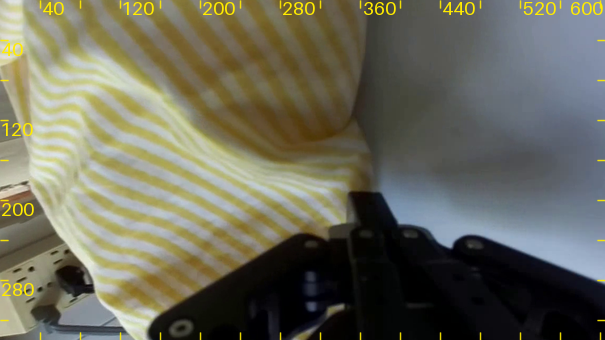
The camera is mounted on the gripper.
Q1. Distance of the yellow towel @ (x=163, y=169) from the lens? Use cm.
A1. 15.0 cm

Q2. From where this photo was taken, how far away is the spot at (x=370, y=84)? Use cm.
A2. 17.1 cm

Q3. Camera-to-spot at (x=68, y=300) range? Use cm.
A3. 47.1 cm

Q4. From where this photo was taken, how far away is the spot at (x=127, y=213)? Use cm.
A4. 15.6 cm

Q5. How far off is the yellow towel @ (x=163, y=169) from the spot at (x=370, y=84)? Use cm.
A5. 9.4 cm

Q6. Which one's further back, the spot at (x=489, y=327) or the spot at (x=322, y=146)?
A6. the spot at (x=322, y=146)

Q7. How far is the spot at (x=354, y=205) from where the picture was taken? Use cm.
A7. 15.2 cm

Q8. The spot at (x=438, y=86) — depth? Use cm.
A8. 15.1 cm

